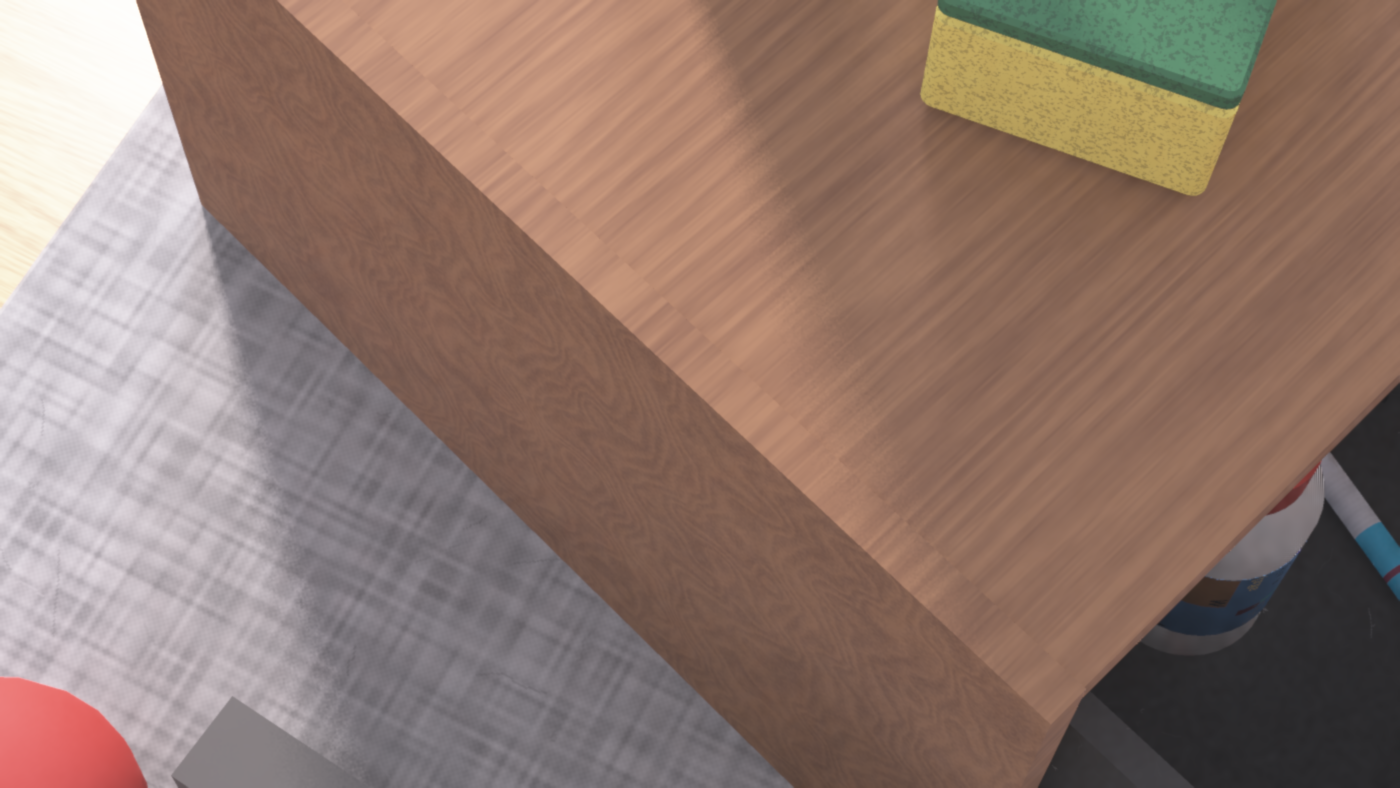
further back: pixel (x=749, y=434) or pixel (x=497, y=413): pixel (x=497, y=413)
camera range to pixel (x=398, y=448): 0.675 m
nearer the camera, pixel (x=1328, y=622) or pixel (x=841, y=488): pixel (x=841, y=488)
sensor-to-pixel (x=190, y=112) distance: 0.645 m
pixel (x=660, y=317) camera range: 0.499 m
